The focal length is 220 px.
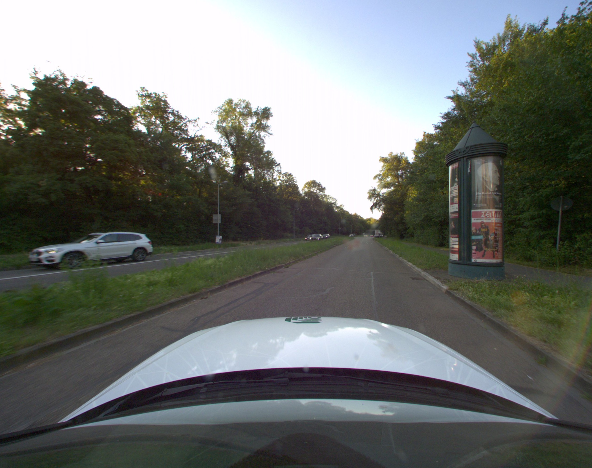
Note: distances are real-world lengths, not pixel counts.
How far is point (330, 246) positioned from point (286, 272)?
1616 cm

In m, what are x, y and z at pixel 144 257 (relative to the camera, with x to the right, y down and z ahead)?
(-8.96, 1.40, 12.75)

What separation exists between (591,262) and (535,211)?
9.37ft

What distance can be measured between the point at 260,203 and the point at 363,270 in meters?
36.7

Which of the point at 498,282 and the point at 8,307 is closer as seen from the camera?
the point at 8,307

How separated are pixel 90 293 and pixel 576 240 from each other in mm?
15911

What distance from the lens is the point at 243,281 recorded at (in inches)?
290

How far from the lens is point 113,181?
1739 cm

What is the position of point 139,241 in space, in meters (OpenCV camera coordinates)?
(-9.16, 0.49, 12.66)

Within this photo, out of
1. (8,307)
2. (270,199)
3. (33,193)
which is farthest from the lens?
(270,199)

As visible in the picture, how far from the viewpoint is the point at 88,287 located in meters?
4.17

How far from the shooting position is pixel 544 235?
10.2m

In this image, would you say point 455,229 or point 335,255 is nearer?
point 455,229

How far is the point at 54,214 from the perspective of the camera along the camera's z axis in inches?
747

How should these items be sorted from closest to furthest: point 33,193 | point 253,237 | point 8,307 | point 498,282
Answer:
1. point 8,307
2. point 498,282
3. point 33,193
4. point 253,237

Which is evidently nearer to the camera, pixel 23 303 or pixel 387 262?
pixel 23 303

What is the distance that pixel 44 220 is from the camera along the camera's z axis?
706 inches

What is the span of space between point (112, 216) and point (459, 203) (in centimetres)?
2434

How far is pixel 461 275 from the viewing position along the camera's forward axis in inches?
296

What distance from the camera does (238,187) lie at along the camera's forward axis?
30.3 metres

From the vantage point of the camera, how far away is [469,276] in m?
7.37

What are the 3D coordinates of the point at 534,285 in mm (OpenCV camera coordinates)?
(5301, 1179, 5003)

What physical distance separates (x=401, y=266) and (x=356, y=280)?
189 inches
